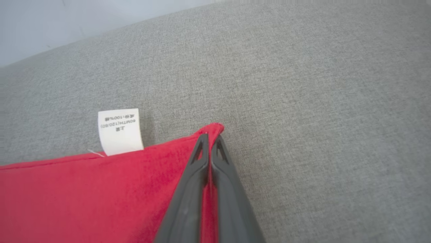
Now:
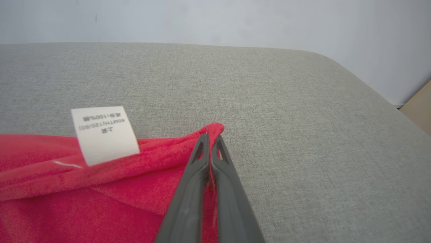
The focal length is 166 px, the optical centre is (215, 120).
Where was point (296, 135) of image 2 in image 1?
[335, 194]
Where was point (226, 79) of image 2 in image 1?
[221, 87]
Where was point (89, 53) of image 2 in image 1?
[56, 73]
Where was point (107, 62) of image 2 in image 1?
[72, 87]
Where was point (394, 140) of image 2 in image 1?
out of view
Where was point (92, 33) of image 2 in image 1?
[71, 24]
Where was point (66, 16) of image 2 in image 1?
[38, 13]
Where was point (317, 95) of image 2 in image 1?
[374, 87]
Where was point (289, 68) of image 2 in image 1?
[325, 31]
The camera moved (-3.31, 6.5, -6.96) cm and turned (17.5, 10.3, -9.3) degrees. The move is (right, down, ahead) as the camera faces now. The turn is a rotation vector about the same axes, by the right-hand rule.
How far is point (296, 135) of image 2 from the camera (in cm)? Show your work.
In image 1: (335, 194)
Lens distortion: small
Without the rotation = (335, 194) rotated by (-17.5, -10.3, 9.3) degrees = (296, 273)
Parallax in y = 273 - 135 = 138 px
Pixels from centre = 273 - 120 = 153 px
Depth = (focal length · move down - pixels from centre · move ahead) / parallax = (166 · 6.5 - 153 · (-6.96)) / 138 = (1079 - (-1064.88)) / 138 = 2143.88 / 138 = 15.5 cm
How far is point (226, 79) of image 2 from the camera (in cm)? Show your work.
In image 1: (221, 87)
Lens distortion: small
Without the rotation = (221, 87) rotated by (-17.5, -10.3, 9.3) degrees = (192, 137)
Parallax in y = 137 - 79 = 58 px
Pixels from centre = 137 - 120 = 17 px
Depth = (focal length · move down - pixels from centre · move ahead) / parallax = (166 · 6.5 - 17 · (-6.96)) / 58 = (1079 - (-118.32)) / 58 = 1197.32 / 58 = 20.6 cm
